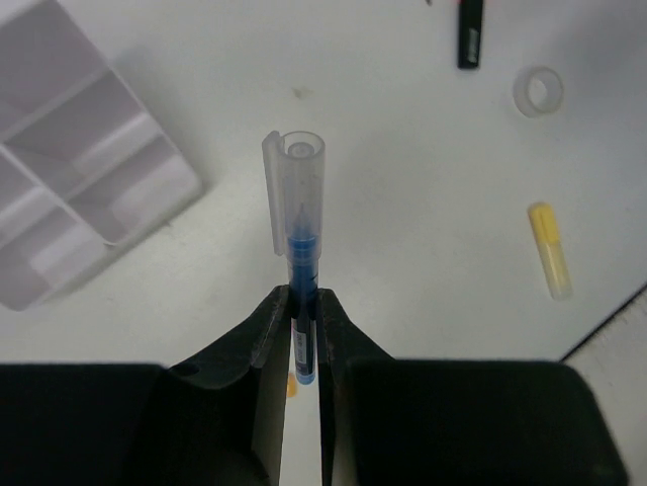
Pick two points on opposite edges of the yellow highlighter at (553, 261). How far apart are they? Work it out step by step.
Physical size ≈ 12.4 cm
Edge pixels: (538, 202), (564, 299)
Size in the image = √((564 - 538)² + (299 - 202)²) = 100 px
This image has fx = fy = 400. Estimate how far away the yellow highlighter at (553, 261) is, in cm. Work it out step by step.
Distance = focal length · physical size / size in the image = 400 · 12.4 / 100 = 49.6 cm
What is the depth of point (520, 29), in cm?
44.0
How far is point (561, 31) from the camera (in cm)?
44.8
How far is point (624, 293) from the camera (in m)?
0.49
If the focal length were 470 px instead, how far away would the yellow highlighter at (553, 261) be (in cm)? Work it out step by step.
Distance = focal length · physical size / size in the image = 470 · 12.4 / 100 = 58.3 cm
